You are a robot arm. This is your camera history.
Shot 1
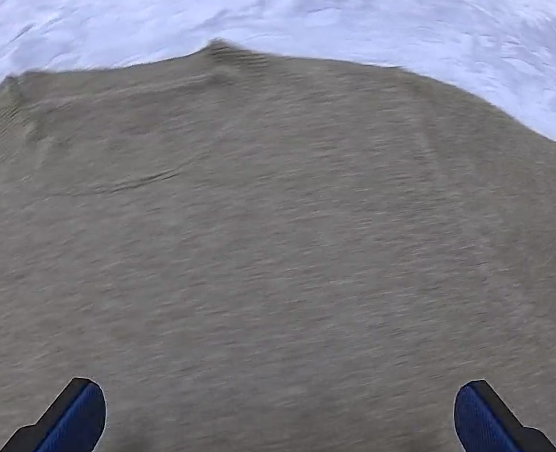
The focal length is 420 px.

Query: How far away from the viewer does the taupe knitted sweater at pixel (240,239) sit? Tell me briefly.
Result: It's roughly 18.4 cm from the lens.
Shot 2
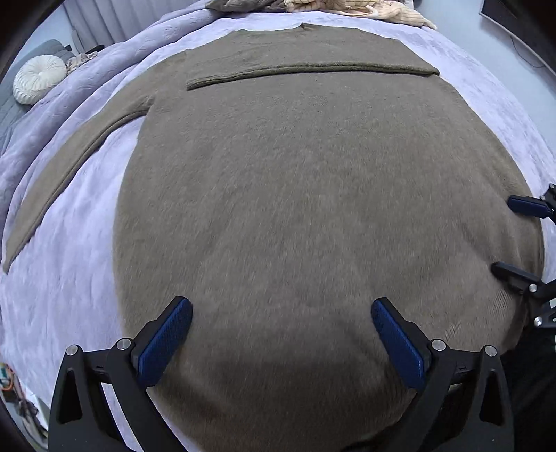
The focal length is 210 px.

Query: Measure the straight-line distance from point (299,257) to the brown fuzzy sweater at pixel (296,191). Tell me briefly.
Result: I'd say 3.9 cm.
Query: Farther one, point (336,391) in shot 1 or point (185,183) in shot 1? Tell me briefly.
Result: I think point (185,183) in shot 1.
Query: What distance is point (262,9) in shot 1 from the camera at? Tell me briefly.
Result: Looks like 26.7 cm.
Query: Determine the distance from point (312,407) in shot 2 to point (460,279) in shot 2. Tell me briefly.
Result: Roughly 11.4 cm.
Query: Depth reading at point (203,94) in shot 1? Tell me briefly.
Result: It's about 22.5 cm away.
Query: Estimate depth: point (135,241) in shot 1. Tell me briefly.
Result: The camera is 18.2 cm from point (135,241) in shot 1.
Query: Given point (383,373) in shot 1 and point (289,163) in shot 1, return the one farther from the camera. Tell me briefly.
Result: Farther: point (289,163) in shot 1
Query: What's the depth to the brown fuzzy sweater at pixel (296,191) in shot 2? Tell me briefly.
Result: Roughly 12.2 cm.
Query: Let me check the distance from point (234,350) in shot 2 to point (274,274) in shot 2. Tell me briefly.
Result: Estimated: 4.3 cm.
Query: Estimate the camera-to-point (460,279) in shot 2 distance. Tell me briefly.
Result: 9.7 cm or so.
